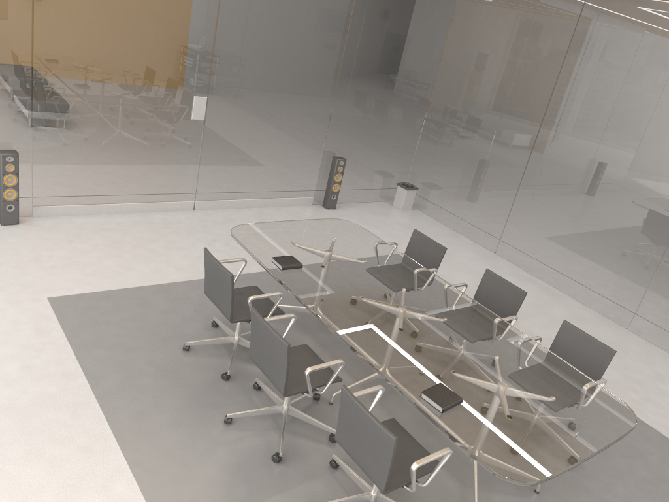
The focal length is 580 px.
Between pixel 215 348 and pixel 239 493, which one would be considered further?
pixel 215 348

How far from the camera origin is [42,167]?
559cm

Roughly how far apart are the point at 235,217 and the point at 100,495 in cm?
419

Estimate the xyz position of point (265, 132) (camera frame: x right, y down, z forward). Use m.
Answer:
(-0.82, -1.41, 6.90)

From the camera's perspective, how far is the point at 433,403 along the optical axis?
3.11m

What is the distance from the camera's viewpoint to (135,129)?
596 cm

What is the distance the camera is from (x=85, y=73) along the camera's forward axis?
5.45 m

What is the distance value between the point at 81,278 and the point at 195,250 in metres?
1.22

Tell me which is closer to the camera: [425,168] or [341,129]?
[341,129]

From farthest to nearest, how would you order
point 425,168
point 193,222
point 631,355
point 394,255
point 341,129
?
point 425,168 > point 341,129 > point 193,222 > point 631,355 > point 394,255

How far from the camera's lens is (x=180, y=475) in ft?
10.6

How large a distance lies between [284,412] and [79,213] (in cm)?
355

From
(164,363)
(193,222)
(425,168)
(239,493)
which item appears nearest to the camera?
(239,493)

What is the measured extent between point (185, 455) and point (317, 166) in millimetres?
4842

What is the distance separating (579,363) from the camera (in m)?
4.17

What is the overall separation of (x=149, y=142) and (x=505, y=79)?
4385mm

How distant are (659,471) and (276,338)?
3027 millimetres

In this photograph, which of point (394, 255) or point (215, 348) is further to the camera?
point (394, 255)

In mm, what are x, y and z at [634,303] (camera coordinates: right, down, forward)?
(3233, 568, 6253)

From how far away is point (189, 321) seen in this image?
4.65 metres

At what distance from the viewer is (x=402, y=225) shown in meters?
7.87

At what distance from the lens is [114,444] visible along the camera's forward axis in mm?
3346

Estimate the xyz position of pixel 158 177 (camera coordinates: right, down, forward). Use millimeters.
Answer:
(-1928, -805, 6345)
